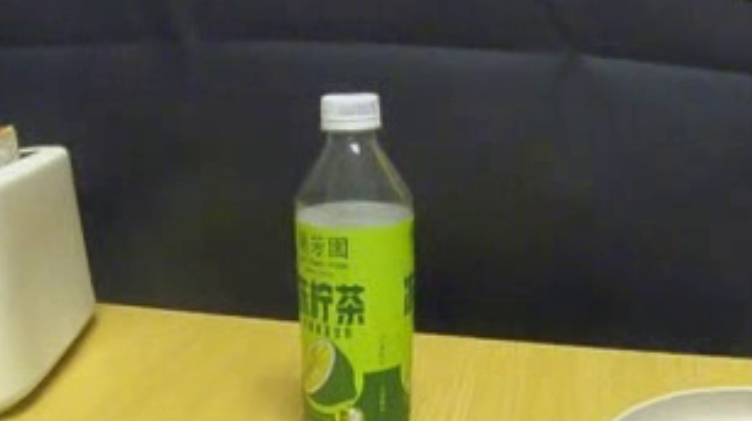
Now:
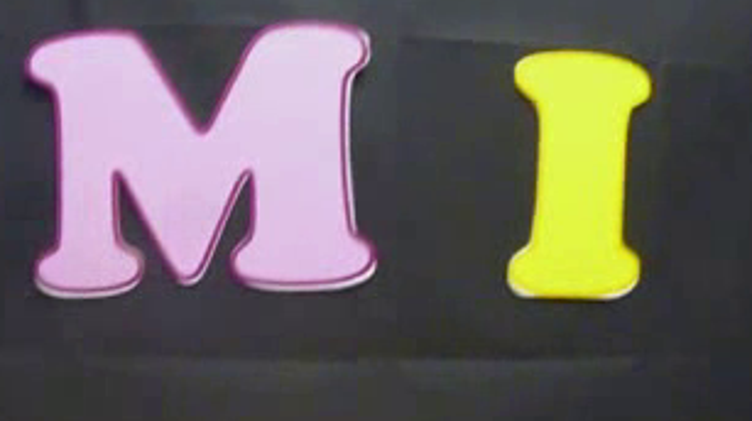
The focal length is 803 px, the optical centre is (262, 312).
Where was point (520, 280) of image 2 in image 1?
out of view
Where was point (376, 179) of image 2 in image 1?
out of view
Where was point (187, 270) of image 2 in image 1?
out of view
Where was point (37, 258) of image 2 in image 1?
out of view
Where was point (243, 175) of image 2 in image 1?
out of view
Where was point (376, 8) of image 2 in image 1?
out of view
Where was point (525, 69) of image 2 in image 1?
out of view
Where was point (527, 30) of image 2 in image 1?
out of view
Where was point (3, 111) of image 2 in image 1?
out of view
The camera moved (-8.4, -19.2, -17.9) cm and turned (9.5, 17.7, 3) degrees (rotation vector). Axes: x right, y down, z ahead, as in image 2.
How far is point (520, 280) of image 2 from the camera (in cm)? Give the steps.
Match in image 1: out of view, so can't triangulate
Estimated depth ~ 82.1 cm
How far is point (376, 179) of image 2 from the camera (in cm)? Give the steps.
Match in image 1: out of view, so can't triangulate
Estimated depth ~ 79.8 cm
